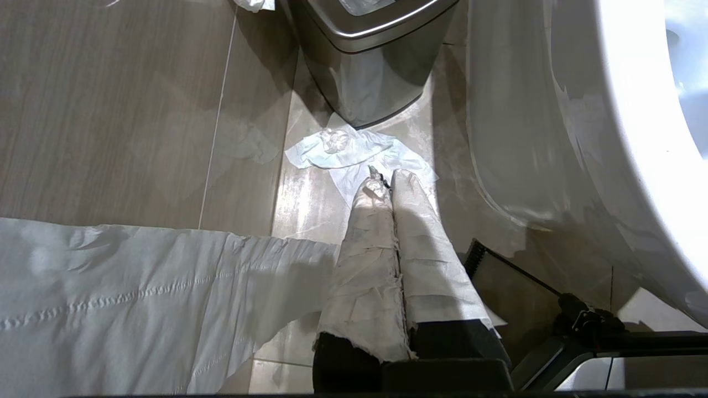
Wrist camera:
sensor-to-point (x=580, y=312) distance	18 in.
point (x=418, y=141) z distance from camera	26 in.
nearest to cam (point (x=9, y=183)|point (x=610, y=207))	Point (x=9, y=183).
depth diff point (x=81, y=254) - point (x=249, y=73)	-14 in.
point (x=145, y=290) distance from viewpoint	5 in.
